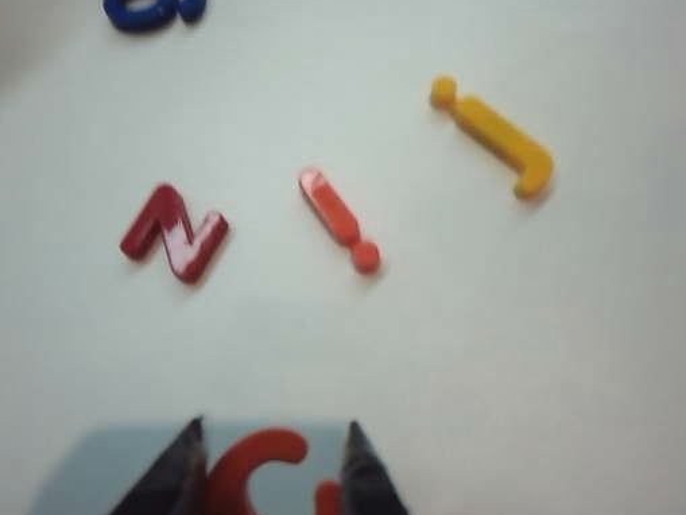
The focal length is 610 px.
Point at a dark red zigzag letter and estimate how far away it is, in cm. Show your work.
Position in the image: (190, 250)
Edges: (139, 215), (211, 255)
Apparent span = sqrt((211 - 139)^2 + (255 - 215)^2) = 82 px
True span: about 2.3 cm
Depth = focal length * true span / apparent span = 610 * 2.3 / 82 = 17.1 cm
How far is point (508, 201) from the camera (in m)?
0.162
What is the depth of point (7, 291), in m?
0.167
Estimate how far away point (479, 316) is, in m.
0.152
